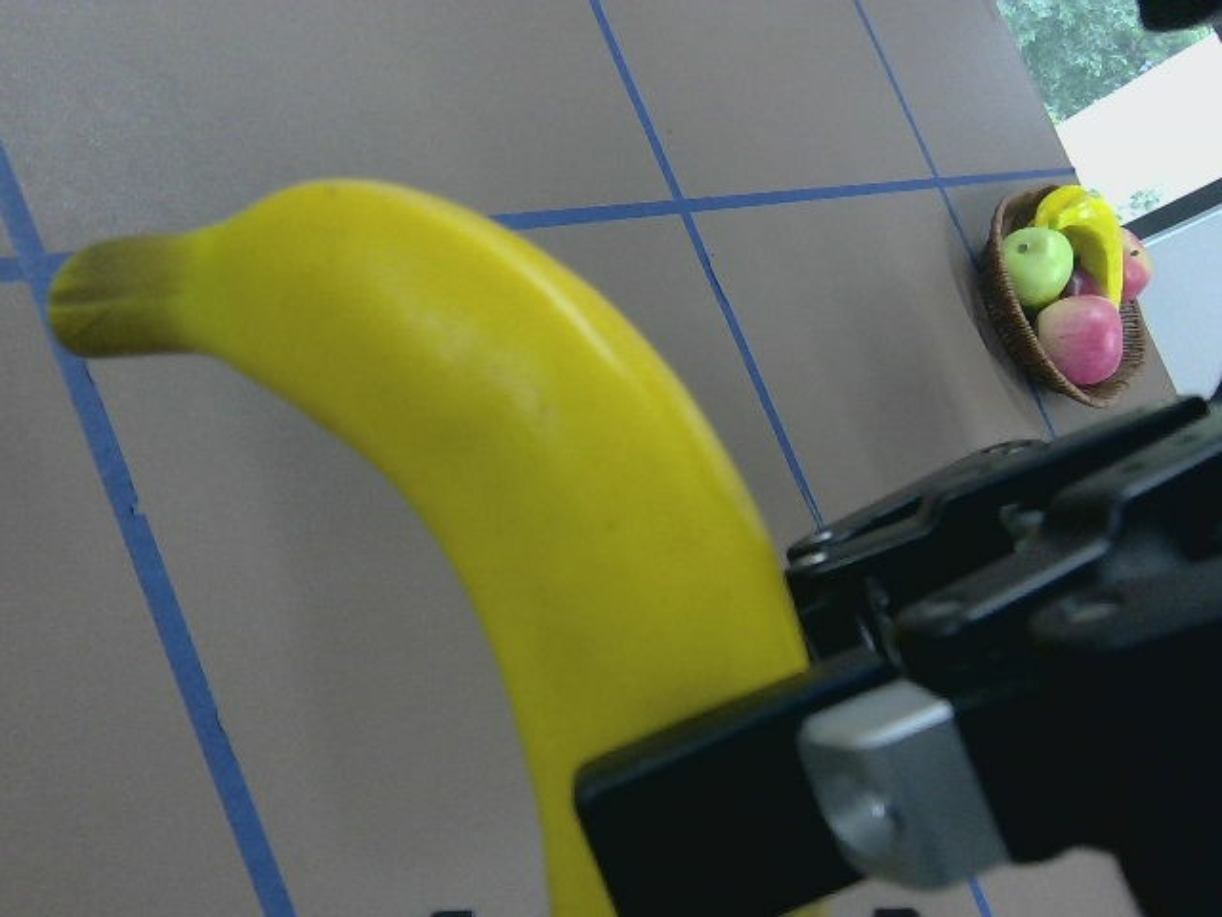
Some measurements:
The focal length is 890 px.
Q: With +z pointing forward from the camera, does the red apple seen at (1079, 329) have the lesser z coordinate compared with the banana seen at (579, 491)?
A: no
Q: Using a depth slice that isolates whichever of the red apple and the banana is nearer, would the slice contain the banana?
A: yes
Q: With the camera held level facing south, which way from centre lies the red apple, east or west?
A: west
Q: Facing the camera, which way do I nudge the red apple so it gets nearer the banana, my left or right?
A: right
